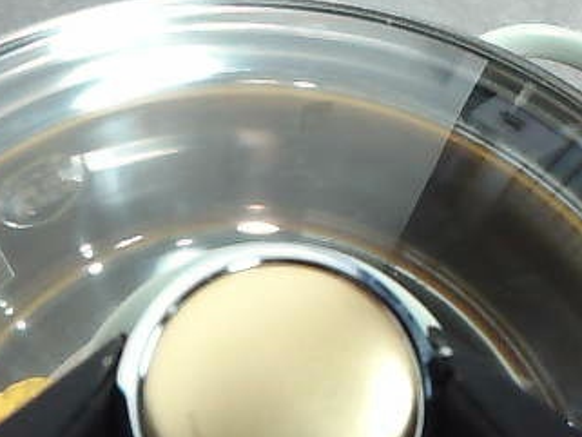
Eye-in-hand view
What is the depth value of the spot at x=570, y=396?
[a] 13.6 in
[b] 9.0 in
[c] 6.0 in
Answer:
b
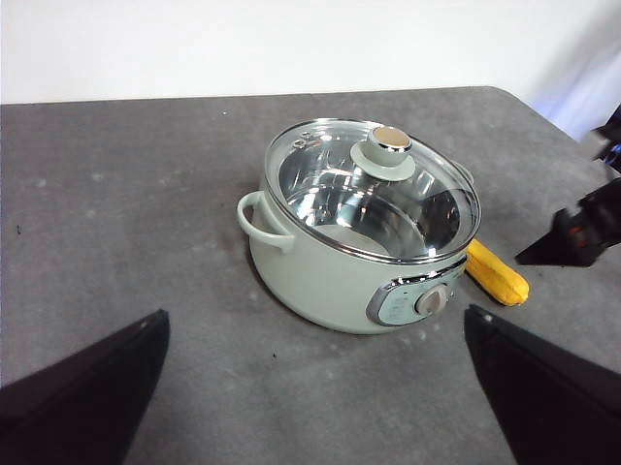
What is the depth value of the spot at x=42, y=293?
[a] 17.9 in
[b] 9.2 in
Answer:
a
